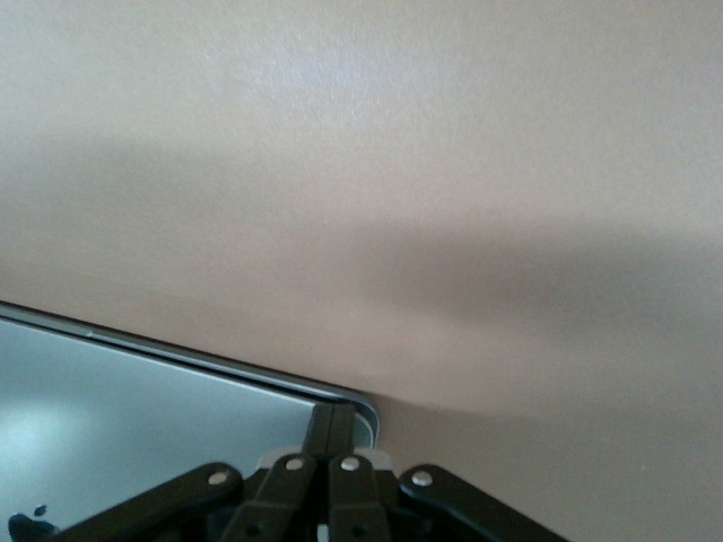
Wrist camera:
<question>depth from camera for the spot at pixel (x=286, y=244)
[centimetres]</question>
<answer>16.6 cm</answer>
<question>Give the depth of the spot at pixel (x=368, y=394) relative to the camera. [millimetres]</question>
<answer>173 mm</answer>
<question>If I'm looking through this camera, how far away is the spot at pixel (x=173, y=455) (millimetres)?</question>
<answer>187 mm</answer>
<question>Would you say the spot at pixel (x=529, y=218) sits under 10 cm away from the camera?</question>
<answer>nope</answer>
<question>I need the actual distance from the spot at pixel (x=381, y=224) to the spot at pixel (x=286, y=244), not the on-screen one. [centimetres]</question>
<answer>3.7 cm</answer>
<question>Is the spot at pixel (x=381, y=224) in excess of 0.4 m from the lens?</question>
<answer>nope</answer>
